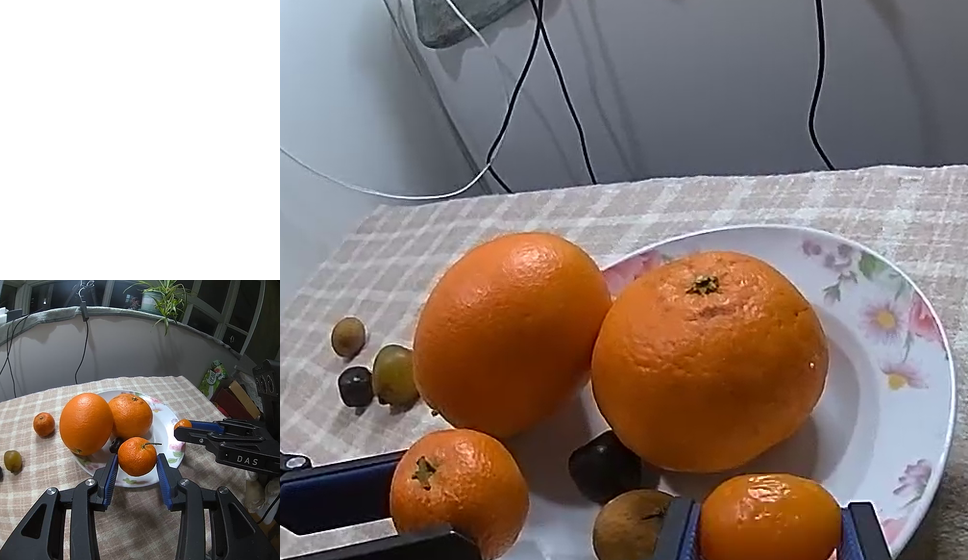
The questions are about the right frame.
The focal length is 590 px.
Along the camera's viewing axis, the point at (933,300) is 0.21 meters out.
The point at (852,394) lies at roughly 0.18 meters from the camera.
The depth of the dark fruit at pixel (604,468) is 0.19 meters.
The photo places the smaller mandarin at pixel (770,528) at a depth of 0.10 meters.
